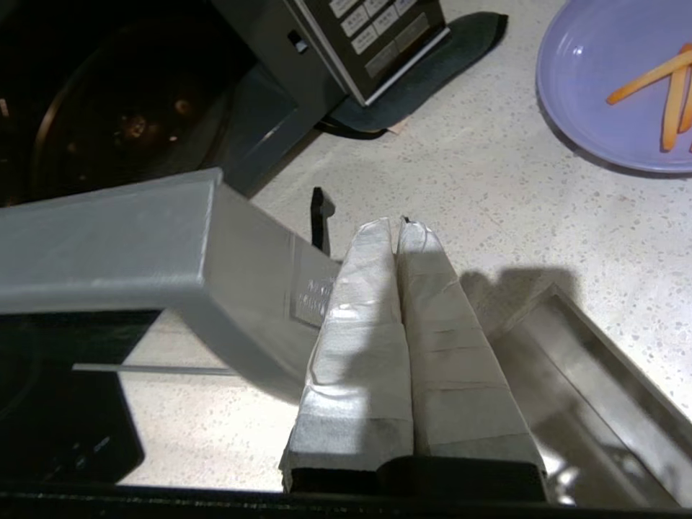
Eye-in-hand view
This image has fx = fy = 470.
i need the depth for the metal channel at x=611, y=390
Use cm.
31.1cm.
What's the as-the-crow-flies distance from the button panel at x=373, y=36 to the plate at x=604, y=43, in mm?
189mm.
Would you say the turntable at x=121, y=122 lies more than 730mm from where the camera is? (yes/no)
No.
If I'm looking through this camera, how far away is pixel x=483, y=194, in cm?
38.8cm.
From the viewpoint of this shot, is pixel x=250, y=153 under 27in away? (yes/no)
Yes.
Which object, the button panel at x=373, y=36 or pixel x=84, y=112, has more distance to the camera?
Pixel x=84, y=112.
